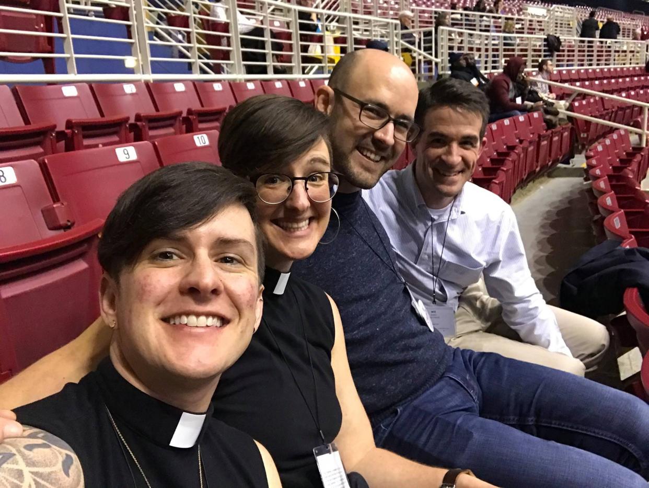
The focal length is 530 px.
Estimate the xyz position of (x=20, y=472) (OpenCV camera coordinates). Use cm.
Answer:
(-24, 18, 42)

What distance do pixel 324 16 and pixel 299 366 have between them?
5599 millimetres

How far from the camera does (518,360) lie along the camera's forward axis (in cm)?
129

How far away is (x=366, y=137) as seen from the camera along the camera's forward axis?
1.16 m

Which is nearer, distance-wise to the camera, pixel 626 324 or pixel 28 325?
pixel 28 325

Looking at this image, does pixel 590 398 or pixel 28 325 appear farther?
pixel 590 398

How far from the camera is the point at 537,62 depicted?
9.91 metres

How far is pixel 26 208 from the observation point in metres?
1.20

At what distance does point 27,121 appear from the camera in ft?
7.56

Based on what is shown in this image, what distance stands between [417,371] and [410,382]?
0.03m

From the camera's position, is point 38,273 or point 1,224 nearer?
point 38,273

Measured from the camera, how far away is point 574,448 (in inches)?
39.2

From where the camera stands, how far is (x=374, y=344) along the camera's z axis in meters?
1.05

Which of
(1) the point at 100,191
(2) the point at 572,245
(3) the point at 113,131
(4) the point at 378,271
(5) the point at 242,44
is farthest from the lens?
(5) the point at 242,44

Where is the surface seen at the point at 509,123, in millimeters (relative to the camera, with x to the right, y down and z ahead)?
(1651, -1074, 4695)

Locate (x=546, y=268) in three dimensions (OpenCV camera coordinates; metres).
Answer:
(1.18, 0.13, 2.79)

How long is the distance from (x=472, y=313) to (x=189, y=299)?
3.90 feet

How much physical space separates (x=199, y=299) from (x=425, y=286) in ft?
3.09

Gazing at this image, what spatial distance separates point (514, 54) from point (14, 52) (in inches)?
320

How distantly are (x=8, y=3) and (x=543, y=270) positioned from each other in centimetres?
354

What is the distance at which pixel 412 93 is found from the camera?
119cm

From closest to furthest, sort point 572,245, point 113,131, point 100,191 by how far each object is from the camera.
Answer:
1. point 100,191
2. point 113,131
3. point 572,245

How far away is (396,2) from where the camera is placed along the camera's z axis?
9.17 metres
